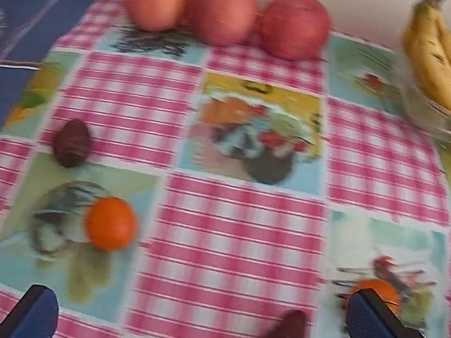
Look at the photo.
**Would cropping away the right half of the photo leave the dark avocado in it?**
yes

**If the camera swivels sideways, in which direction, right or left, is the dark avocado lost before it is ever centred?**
right

